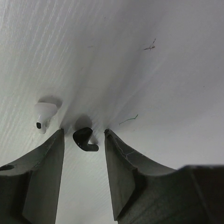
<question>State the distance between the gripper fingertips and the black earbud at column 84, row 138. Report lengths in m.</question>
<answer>0.006m</answer>
